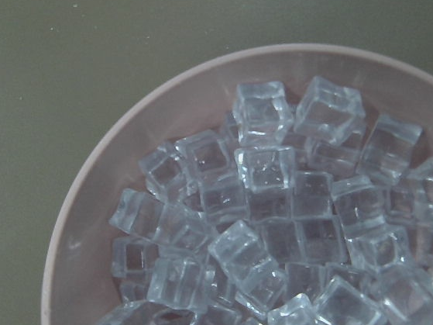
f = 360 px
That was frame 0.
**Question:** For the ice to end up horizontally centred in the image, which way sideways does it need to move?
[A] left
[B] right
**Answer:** A

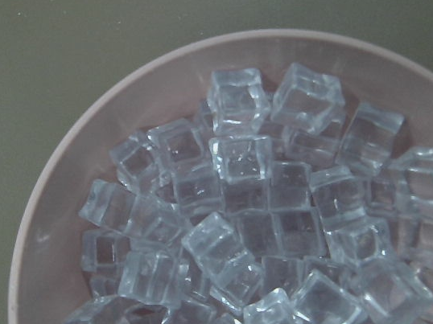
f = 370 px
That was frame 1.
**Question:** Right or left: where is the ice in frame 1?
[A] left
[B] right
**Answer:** B

